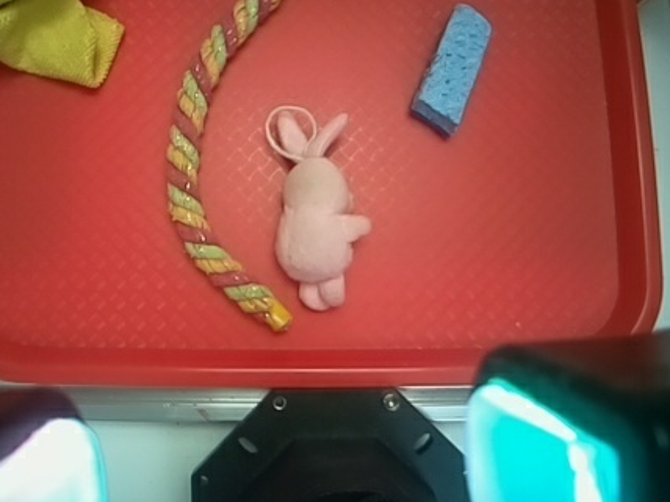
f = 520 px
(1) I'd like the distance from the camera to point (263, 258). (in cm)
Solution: It's roughly 28.5 cm from the lens.
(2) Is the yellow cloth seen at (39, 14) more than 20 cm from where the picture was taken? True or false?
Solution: true
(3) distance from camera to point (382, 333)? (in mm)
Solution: 289 mm from the camera.
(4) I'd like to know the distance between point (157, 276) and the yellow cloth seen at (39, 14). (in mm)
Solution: It's about 157 mm.
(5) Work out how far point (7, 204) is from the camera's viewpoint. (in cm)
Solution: Roughly 27.5 cm from the viewpoint.
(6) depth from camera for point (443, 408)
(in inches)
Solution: Its depth is about 11.4 in.
